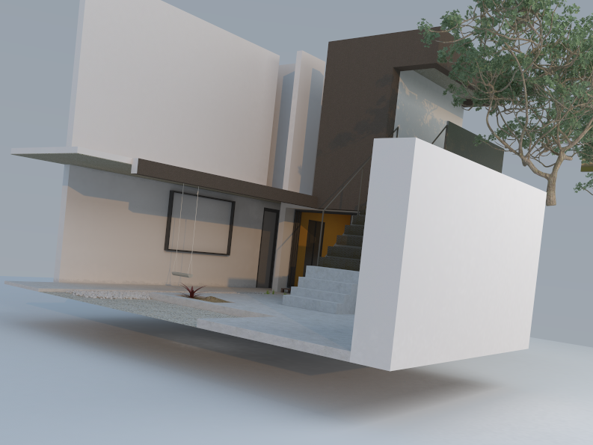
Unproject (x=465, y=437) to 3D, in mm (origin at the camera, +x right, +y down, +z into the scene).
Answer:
(1765, 2239, 6793)

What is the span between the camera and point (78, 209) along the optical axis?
487 inches

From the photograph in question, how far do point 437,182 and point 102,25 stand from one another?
26.9 feet

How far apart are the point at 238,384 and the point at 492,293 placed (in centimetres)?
349

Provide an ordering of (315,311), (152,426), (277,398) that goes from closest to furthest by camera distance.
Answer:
1. (152,426)
2. (277,398)
3. (315,311)

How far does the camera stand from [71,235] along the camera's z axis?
12.3m

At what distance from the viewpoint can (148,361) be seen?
9.01 m

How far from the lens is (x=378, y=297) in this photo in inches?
266

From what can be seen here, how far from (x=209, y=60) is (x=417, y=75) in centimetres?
462

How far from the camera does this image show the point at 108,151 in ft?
42.1

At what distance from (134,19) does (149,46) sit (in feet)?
1.97

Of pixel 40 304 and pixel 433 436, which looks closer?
pixel 433 436

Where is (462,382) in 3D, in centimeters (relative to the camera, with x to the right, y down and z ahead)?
(254, 245, 1003)

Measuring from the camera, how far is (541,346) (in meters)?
16.3

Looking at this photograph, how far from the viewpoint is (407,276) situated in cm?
676

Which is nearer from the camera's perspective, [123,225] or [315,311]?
[315,311]

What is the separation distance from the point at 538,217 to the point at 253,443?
6.01 metres

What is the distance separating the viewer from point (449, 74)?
13.2 metres

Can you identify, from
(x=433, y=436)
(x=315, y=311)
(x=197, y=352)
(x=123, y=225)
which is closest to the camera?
(x=433, y=436)

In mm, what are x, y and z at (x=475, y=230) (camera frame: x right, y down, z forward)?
(2153, 103, 8020)

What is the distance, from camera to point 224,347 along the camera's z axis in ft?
35.9

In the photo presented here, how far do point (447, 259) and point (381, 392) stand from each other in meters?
2.23

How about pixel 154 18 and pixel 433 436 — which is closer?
pixel 433 436
